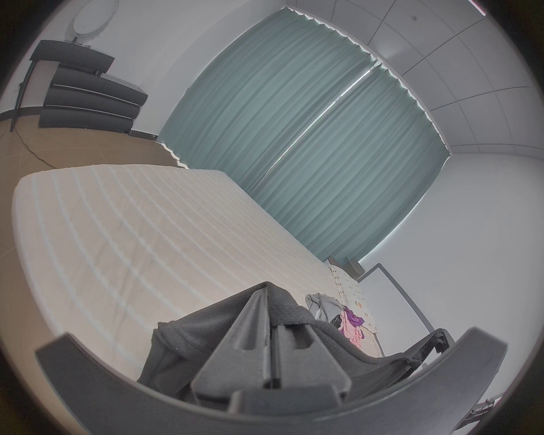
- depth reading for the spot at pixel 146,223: 0.38m.
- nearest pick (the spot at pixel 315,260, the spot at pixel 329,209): The spot at pixel 315,260.
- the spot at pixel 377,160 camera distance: 1.44m.
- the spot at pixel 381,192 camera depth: 1.53m.
